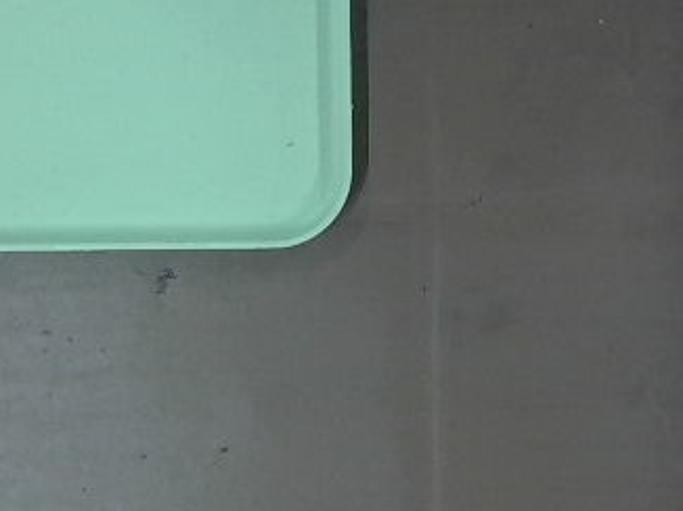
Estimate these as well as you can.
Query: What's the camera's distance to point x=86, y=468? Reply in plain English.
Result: Roughly 448 mm.
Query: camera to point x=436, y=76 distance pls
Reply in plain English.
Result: Its depth is about 431 mm.
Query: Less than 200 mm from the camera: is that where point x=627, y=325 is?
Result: No
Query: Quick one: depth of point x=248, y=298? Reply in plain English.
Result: Point x=248, y=298 sits about 441 mm away.
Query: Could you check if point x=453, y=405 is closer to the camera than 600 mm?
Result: Yes
